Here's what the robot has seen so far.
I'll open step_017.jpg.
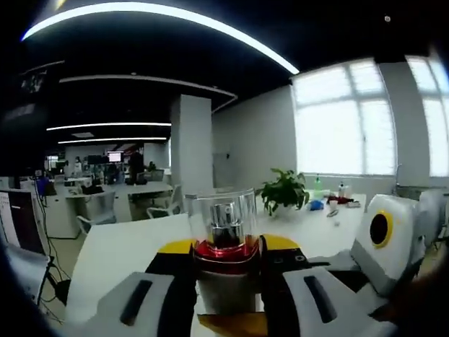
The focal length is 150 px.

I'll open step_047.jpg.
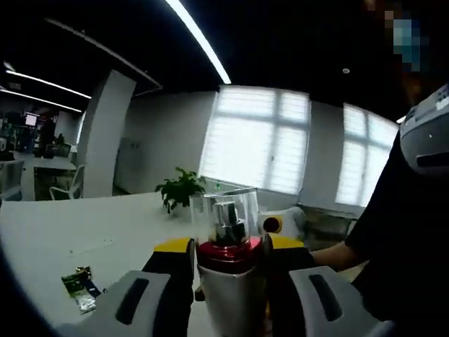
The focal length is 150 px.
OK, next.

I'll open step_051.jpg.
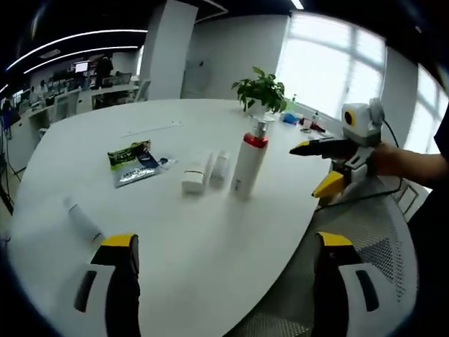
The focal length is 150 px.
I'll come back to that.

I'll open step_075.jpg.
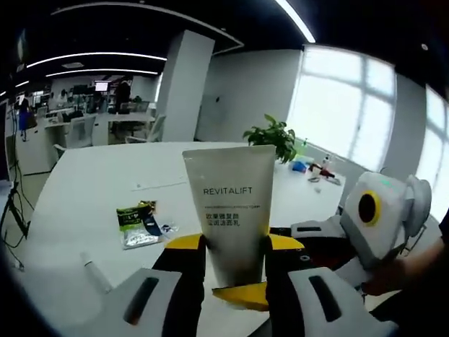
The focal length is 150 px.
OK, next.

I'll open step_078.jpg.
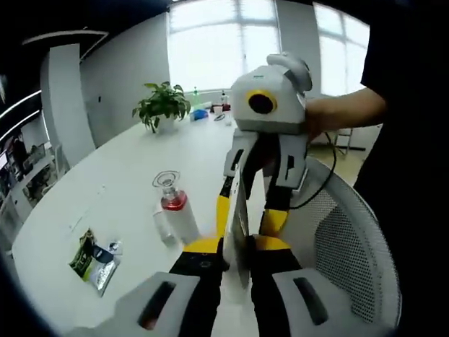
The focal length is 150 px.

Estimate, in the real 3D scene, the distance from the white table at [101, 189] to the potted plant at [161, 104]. Roughly 0.60 m in a straight line.
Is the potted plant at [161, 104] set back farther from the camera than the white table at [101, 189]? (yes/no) Yes.
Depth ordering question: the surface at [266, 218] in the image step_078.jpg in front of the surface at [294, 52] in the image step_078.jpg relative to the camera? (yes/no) Yes.
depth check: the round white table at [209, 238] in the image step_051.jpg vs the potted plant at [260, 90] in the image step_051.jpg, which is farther The potted plant, by depth.
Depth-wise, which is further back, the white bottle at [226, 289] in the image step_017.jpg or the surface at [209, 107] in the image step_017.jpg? Looks like the surface at [209, 107] in the image step_017.jpg.
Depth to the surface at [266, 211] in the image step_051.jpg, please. 0.29 m or so.
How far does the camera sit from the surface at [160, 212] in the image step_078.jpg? I'd estimate 0.34 m.
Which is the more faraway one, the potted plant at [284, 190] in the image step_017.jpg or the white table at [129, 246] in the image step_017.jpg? I'd go with the potted plant.
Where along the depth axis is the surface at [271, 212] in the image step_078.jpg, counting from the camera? The camera is 0.13 m from the surface at [271, 212] in the image step_078.jpg.
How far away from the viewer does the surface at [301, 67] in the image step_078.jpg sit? Looks like 0.11 m.
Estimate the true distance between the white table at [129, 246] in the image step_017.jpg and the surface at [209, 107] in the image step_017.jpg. Roughly 3.22 m.
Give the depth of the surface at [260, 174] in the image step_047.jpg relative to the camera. Estimated at 2.49 m.
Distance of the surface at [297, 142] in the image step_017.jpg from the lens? It's 2.43 m away.
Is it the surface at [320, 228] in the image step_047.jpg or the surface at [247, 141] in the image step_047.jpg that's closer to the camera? The surface at [320, 228] in the image step_047.jpg is closest.
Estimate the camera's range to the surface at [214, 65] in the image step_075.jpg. That's 3.40 m.
